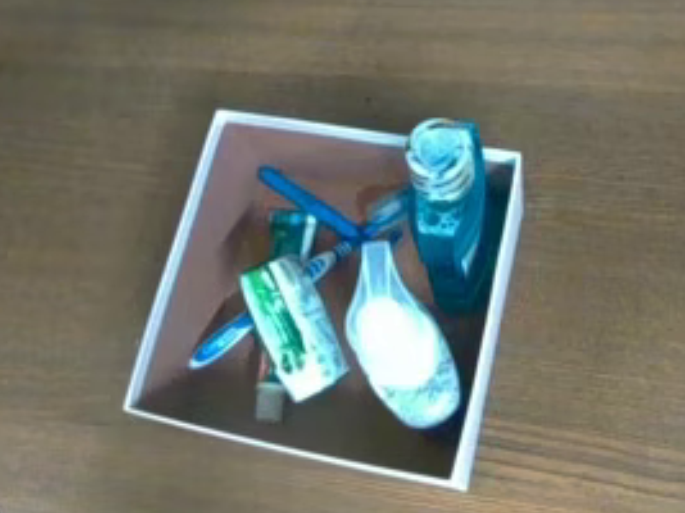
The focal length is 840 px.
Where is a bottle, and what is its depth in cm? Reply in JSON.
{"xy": [445, 144], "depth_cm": 39.9}
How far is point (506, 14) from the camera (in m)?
0.622
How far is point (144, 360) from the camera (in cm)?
47.8
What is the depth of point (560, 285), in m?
0.551
